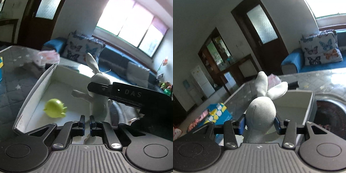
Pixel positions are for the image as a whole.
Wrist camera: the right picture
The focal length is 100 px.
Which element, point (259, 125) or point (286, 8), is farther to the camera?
point (286, 8)

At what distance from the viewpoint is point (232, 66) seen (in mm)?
2188

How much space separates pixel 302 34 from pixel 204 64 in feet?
14.029

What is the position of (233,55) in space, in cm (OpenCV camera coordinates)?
(-78.6, -94.4, 276.1)

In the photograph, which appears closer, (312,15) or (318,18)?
(312,15)

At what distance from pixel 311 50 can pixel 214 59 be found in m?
4.022

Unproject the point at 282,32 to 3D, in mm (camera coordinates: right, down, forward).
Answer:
(458, -1080, 1712)

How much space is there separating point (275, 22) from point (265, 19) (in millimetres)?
516

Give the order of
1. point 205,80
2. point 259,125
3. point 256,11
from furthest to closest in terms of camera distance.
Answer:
point 205,80 → point 256,11 → point 259,125

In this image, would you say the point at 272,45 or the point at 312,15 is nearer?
the point at 312,15

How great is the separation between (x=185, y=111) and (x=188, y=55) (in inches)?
100.13

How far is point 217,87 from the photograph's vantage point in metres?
4.220

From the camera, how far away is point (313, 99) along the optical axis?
8.75 inches

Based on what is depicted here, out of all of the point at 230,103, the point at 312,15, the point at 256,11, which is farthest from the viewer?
the point at 256,11

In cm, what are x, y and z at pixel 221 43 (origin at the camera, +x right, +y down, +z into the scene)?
(-126.8, -146.0, 295.0)

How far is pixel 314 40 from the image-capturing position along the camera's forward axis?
1187 millimetres

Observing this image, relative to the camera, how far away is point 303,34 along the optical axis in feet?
4.577

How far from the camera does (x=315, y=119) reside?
0.798ft

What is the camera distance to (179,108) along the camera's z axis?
3.169 metres

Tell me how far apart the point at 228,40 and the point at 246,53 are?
0.716 meters

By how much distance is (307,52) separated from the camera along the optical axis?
4.365ft

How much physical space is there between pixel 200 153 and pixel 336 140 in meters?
0.089

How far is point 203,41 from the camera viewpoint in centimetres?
307.2
